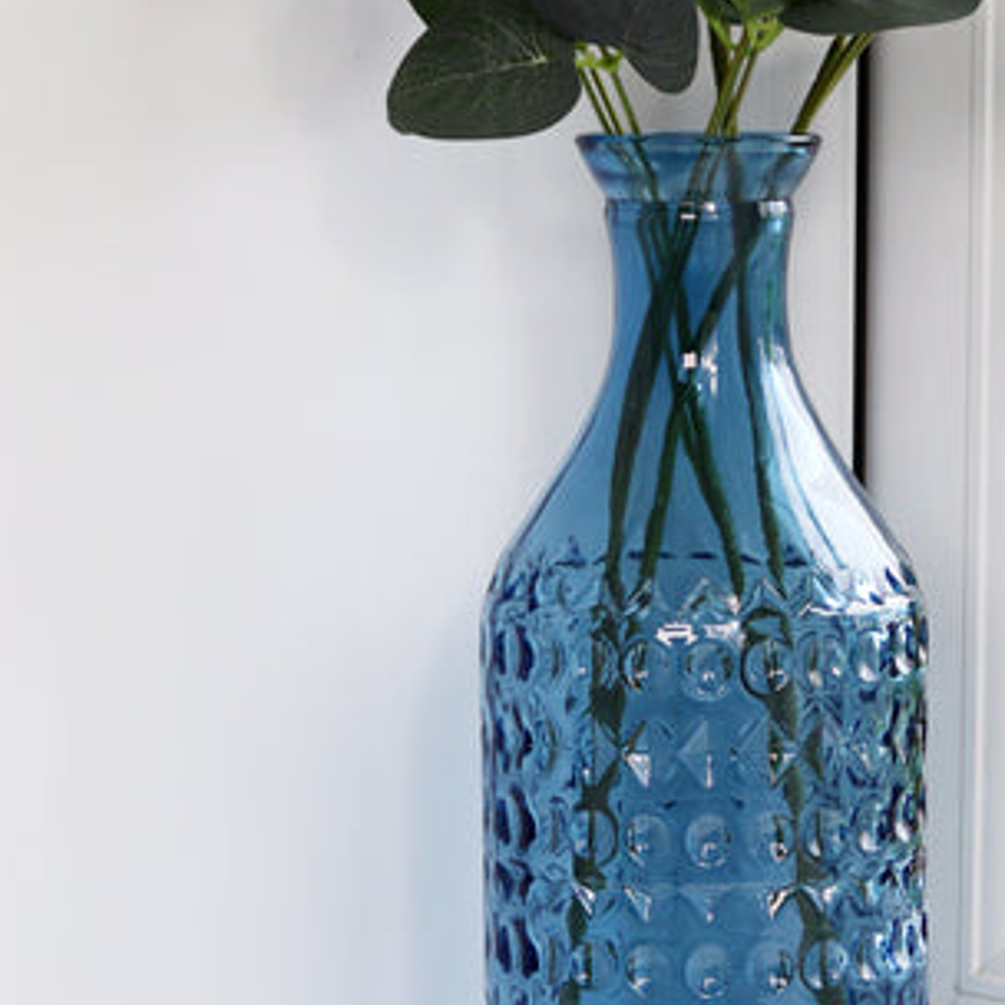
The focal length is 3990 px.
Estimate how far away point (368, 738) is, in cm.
95.2
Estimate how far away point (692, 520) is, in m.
0.891
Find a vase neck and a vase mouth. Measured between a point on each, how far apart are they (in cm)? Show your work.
Vase neck: pixel (699, 256), depth: about 89.1 cm
Vase mouth: pixel (699, 166), depth: about 88.3 cm
Offset in the image plane: about 1.9 cm
Depth offset = 89.1 - 88.3 = 0.8 cm
Distance = sqrt(offset in the image plane^2 + depth offset^2) = sqrt(1.9^2 + 0.8^2) = 2.1 cm
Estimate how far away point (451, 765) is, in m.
0.973
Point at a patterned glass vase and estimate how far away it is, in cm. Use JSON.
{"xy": [702, 910], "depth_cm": 89.4}
